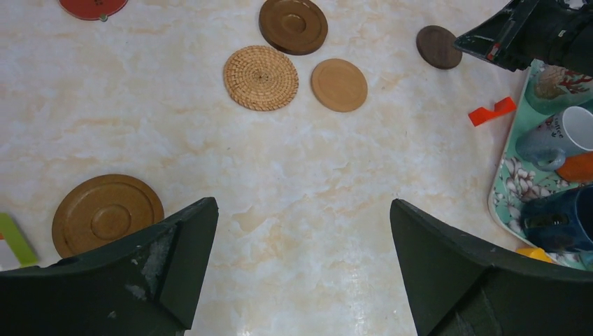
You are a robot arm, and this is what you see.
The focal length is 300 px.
Robot gripper fingers open to 26 centimetres: is the tan coaster @ (x=260, y=71) narrow enough to fit between them? -> yes
For the tan coaster @ (x=260, y=71), the stationary target, which direction must the ringed brown coaster @ (x=112, y=206) be moved horizontally in the image? -> right
In terms of the image's left and right, which way does the dark brown coaster @ (x=435, y=38) go to reach the tan coaster @ (x=260, y=71)? -> left
